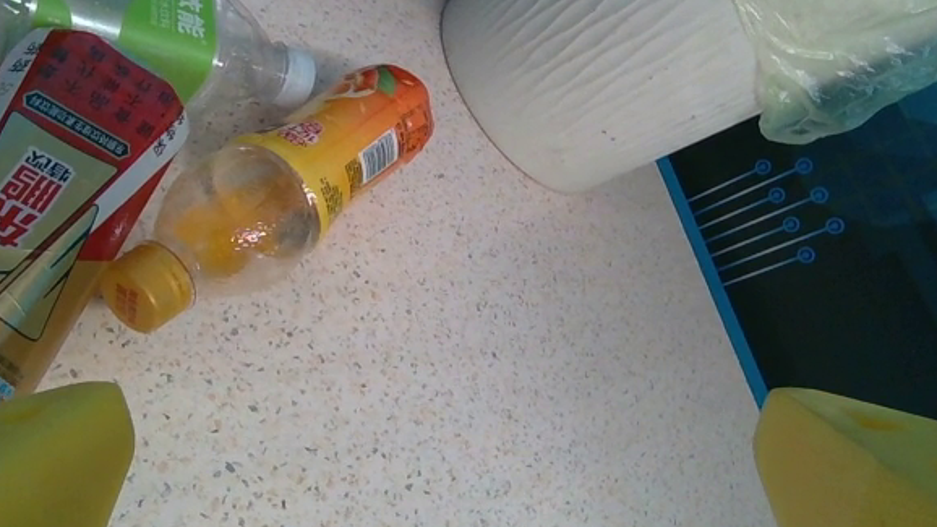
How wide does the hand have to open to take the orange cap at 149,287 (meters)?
About 0.031 meters, judging by the image.
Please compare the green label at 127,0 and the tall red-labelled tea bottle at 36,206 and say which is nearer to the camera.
Looks like the tall red-labelled tea bottle.
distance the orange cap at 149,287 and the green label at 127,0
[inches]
It's about 4.7 inches.
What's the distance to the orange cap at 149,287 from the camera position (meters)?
0.225 meters or so.
